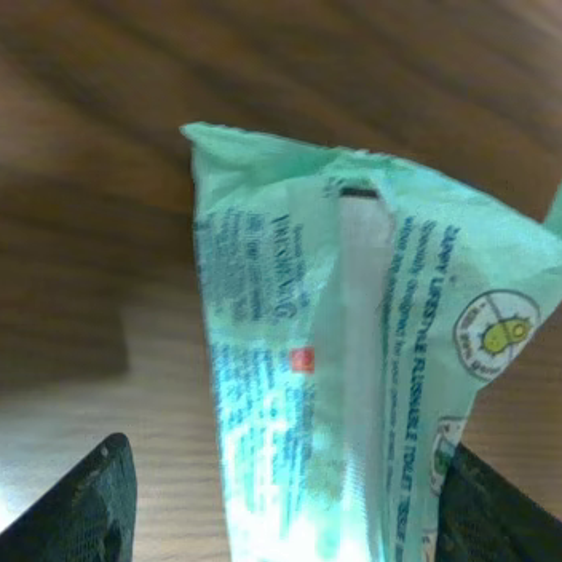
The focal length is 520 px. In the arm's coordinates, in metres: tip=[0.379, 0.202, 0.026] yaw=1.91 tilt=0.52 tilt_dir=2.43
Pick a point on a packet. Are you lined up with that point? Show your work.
Packet: pixel (385, 281)
Where the gripper would land: (251, 467)
Gap right in the image ≈ 0.020 m
Gap up in the image ≈ 0.035 m
Image right, in the arm's axes = (cos(yaw), sin(yaw)) = (cos(1.91), sin(1.91)) = (-0.333, 0.943)
Image up, in the arm's axes = (-sin(yaw), cos(yaw)) = (-0.943, -0.333)
Move = gap right × image right + gap up × image up = 0.020 × (-0.333, 0.943) + 0.035 × (-0.943, -0.333) = (-0.040, 0.007) m
Target = tip + move = (0.379, 0.202) + (-0.040, 0.007) = (0.339, 0.209) m
Distance to move = √((-0.040)² + 0.007²) = 0.041 m
Lined up (within 0.02 m)? 0.041 ≥ 0.02, so no
